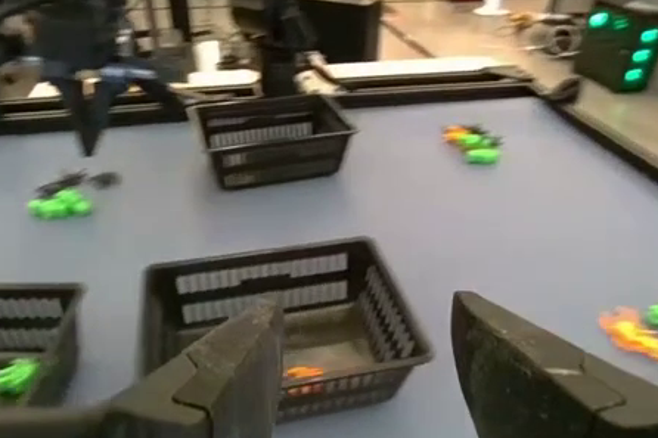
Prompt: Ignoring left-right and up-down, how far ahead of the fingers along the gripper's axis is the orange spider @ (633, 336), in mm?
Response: 194

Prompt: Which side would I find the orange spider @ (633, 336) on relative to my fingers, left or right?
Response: right

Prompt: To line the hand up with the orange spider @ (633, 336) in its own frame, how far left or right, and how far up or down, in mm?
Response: 207 to the right, then 125 down

